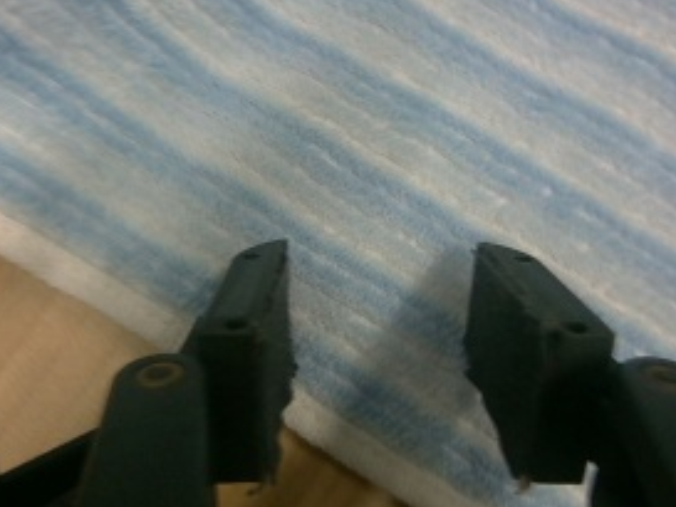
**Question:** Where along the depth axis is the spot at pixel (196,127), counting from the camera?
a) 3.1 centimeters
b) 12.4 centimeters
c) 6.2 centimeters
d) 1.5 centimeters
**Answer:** b) 12.4 centimeters

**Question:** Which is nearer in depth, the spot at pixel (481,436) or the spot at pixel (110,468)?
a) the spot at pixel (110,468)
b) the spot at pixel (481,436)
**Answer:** a) the spot at pixel (110,468)

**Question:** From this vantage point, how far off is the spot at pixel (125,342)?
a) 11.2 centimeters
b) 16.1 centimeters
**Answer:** a) 11.2 centimeters

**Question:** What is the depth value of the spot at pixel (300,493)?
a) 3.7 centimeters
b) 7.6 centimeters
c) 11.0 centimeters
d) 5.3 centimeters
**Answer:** c) 11.0 centimeters

